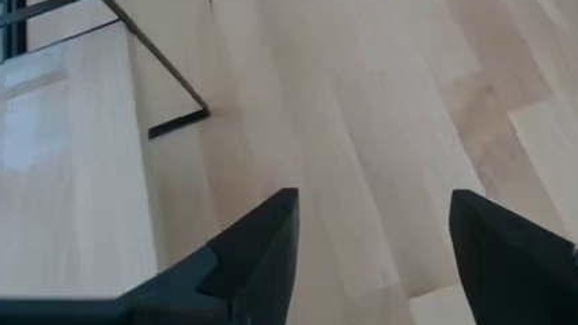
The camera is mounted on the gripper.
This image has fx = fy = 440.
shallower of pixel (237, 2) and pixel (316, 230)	pixel (316, 230)
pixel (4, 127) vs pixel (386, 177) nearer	pixel (4, 127)
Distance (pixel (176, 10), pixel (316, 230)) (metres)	0.31
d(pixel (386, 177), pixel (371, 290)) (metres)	0.10
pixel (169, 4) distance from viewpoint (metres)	0.52
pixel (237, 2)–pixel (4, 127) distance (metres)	0.27
